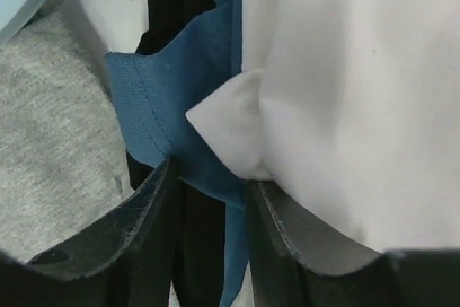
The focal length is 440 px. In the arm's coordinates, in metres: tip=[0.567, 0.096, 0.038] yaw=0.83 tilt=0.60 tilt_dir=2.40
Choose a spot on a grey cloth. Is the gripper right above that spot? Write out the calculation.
Grey cloth: pixel (3, 159)
Going straight down, the gripper lands at: (209, 172)
Error right in the picture ≈ -0.081 m
Error up in the picture ≈ -0.003 m
Picture right, in the arm's axes = (cos(yaw), sin(yaw)) = (cos(0.83), sin(0.83)) = (0.675, 0.738)
Picture up, in the arm's axes = (-sin(yaw), cos(yaw)) = (-0.738, 0.675)
Move = error right × picture right + error up × picture up = -0.081 × (0.675, 0.738) + (-0.003) × (-0.738, 0.675) = (-0.052, -0.062) m
Goal = tip + move = (0.567, 0.096) + (-0.052, -0.062) = (0.515, 0.034) m
Length of the move = √((-0.052)² + (-0.062)²) = 0.081 m
Lined up (within 0.02 m)? 0.081 ≥ 0.02, so no
